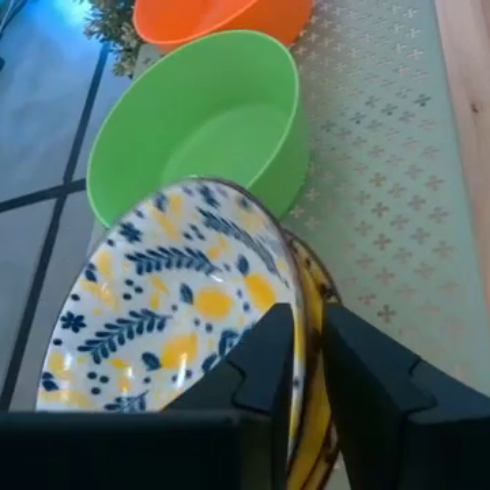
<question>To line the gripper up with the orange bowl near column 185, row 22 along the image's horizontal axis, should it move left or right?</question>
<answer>left</answer>
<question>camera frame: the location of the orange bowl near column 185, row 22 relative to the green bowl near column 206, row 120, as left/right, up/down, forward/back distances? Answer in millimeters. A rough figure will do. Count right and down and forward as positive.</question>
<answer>[-18, -75, +30]</answer>
